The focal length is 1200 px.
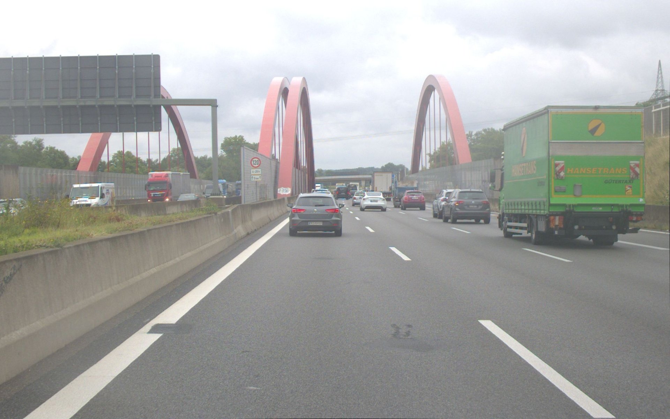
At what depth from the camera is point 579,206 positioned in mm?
30478

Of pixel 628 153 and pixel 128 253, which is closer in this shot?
pixel 128 253

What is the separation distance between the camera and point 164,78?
77287 millimetres

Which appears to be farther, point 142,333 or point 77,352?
point 142,333

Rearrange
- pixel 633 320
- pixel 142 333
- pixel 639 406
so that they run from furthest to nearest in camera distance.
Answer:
1. pixel 633 320
2. pixel 142 333
3. pixel 639 406

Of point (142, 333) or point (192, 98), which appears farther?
point (192, 98)

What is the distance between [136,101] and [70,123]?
187 inches

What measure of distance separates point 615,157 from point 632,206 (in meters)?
1.32

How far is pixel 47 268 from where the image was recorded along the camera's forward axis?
10990 millimetres

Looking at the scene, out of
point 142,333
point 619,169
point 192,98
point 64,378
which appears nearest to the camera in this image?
point 64,378

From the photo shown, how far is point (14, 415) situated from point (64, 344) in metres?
3.18

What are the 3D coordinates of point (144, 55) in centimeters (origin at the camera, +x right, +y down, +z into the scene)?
(-1215, -963, 7727)

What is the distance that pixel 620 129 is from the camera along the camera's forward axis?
30589 mm

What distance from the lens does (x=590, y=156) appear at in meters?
30.5

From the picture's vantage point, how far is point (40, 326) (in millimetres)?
10533

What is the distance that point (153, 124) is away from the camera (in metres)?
77.4

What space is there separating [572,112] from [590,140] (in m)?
0.85

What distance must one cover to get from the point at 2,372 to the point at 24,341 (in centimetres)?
75

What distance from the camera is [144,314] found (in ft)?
48.4

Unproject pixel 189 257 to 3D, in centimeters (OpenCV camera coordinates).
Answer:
(-255, 93, 2132)

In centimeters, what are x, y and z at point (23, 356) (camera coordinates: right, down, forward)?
(-248, 121, 960)

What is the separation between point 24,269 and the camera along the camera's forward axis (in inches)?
402

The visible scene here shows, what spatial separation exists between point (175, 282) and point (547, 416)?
11160 millimetres
